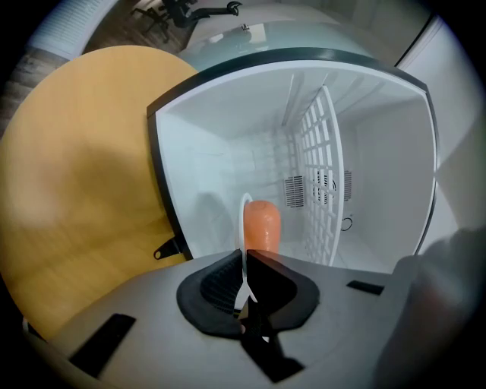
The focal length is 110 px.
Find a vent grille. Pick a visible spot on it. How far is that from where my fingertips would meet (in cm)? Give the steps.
Where the fingertips would meet: pixel (251, 246), depth ~ 11.0 cm
Vent grille: pixel (294, 184), depth ~ 30.2 cm
Ahead = object depth - fingertip depth = 30.2 - 11.0 = 19.2 cm
Right of the fingertips ~ 13.2 cm
Down from the fingertips ~ -8.0 cm
Total distance = sqrt(ahead**2 + right**2 + down**2) = sqrt(19.2**2 + 13.2**2 + (-8.0)**2) = 24.6 cm
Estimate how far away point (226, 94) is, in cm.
11.1
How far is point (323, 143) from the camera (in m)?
0.14
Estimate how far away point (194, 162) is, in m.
0.18
